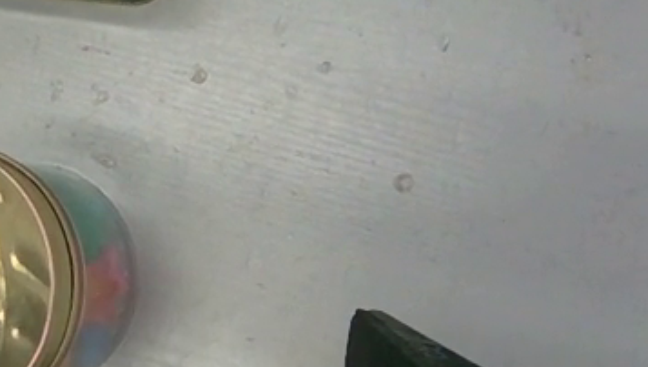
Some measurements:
Which one is more distant from the lens: the point at (260, 317) or the point at (31, 242)?

It would be the point at (260, 317).

Please report the distance between the lens and the point at (93, 338). Measure in metres.

It's 0.236 metres away.

Tell me how far into the scene the point at (485, 337) sits, measured from the camera. Measure in metres.

Around 0.262 metres.

how about the point at (109, 51), is it farther than 0.6 metres from the camera
True or false?

False

Find the distance between the point at (273, 133) and the camera. Measure in metres.

I'd say 0.273 metres.

depth of the point at (549, 148)
Measure in metres.

I'd say 0.265 metres.

